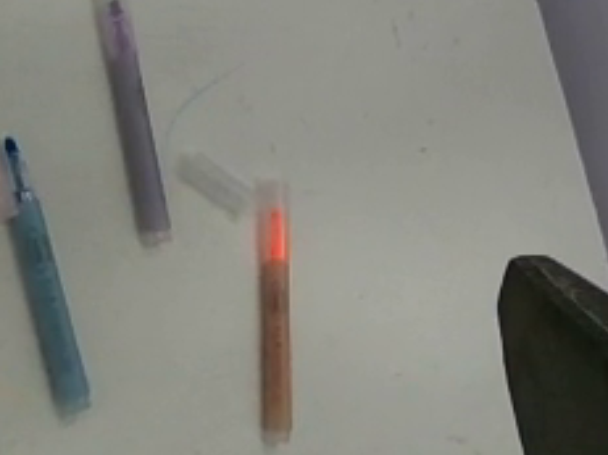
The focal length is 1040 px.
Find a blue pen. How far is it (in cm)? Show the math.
Position in the image: (56, 345)
Edges: (5, 141), (76, 414)
Apparent span = √((76 - 5)² + (414 - 141)²) = 282 px
Real span ≈ 10.6 cm
Depth = focal length · real span / apparent span = 1040 · 10.6 / 282 = 39.1 cm
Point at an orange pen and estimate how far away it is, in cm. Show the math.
Position in the image: (275, 195)
Edges: (271, 182), (277, 442)
Apparent span = √((277 - 271)² + (442 - 182)²) = 260 px
Real span ≈ 12.0 cm
Depth = focal length · real span / apparent span = 1040 · 12.0 / 260 = 48.0 cm
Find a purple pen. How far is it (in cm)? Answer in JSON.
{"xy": [117, 32], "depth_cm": 44.0}
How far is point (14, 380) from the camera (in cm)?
37.5
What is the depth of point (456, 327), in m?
0.578
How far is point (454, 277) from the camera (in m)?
0.589
